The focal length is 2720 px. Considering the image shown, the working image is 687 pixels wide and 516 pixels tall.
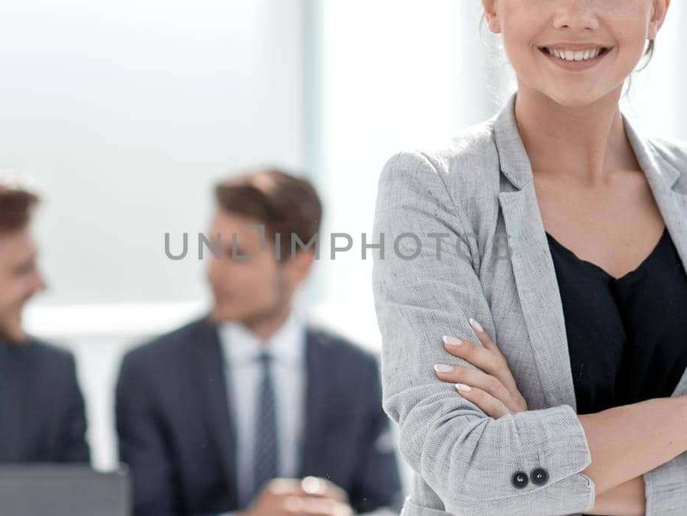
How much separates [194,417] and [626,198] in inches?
127

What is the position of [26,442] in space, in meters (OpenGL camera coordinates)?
(-0.67, -0.39, -5.78)

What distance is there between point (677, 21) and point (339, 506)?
129 centimetres

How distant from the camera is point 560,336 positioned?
2560 mm

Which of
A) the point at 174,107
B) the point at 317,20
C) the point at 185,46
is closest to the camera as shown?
the point at 185,46

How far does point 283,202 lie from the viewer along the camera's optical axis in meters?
4.10

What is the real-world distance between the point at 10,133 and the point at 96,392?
15.0 feet

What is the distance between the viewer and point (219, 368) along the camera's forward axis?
19.8 ft

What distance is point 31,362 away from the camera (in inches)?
231

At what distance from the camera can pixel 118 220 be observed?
4112 millimetres

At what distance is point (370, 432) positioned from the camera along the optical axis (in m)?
5.74

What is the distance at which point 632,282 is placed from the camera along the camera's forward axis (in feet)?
8.62

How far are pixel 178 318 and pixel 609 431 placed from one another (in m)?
2.21

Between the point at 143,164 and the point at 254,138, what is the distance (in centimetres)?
690

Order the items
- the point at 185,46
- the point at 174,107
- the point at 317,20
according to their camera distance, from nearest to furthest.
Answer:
1. the point at 185,46
2. the point at 174,107
3. the point at 317,20

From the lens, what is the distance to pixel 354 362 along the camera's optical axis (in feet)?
19.0

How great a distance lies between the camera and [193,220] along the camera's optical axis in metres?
3.40

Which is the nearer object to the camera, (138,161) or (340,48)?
(138,161)

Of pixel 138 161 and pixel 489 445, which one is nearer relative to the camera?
pixel 489 445

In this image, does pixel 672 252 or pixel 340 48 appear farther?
pixel 340 48

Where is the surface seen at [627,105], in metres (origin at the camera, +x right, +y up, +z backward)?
(0.29, 0.16, -2.82)

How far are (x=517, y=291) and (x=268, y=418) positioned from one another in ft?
11.5

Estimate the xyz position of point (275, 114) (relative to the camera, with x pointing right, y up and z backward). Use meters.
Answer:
(-0.24, 0.50, -9.52)
